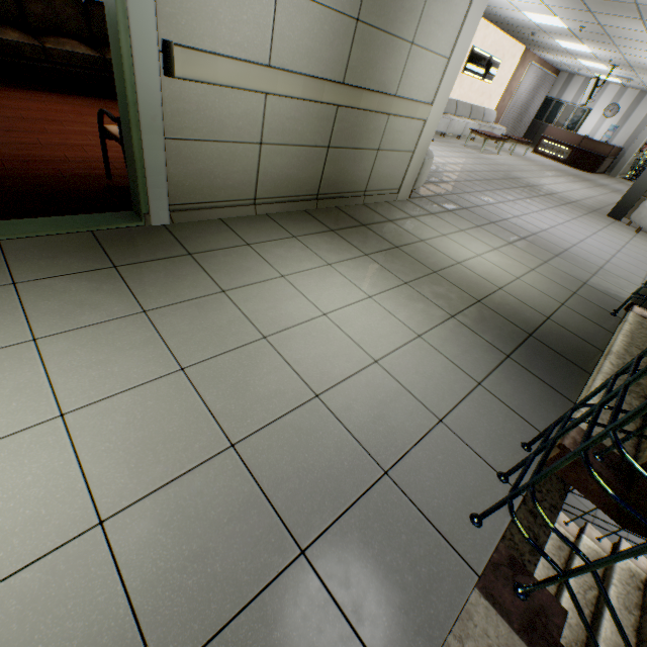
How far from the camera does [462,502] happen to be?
4.84 ft

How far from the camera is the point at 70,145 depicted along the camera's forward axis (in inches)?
134

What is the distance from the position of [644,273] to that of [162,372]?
6.61m

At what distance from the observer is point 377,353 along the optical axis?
6.89 feet

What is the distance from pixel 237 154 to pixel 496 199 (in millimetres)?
5464

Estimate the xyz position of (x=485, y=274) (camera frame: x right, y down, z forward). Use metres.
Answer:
(1.73, -0.52, 3.46)

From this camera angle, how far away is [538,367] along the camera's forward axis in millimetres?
2408

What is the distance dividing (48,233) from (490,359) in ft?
10.5

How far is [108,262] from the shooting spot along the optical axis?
214 centimetres

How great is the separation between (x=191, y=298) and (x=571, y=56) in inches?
669

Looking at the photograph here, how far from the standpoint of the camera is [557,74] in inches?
639

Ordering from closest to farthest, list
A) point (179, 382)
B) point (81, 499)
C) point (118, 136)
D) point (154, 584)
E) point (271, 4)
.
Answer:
point (154, 584) < point (81, 499) < point (179, 382) < point (271, 4) < point (118, 136)

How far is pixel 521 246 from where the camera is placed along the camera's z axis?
14.6 feet

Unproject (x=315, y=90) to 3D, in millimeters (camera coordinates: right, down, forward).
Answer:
(-65, -2001, 2777)

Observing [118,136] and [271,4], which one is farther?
[118,136]

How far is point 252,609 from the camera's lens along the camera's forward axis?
1.04 metres

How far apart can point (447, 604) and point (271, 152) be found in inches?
127

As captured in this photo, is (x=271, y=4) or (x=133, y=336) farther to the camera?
(x=271, y=4)

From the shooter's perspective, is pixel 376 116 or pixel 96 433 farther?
pixel 376 116

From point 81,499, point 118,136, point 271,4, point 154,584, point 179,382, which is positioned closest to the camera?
point 154,584

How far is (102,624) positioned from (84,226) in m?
2.35

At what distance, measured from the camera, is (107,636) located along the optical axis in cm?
92

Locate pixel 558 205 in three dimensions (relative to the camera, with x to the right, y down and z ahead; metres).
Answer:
(5.27, -2.64, 7.25)
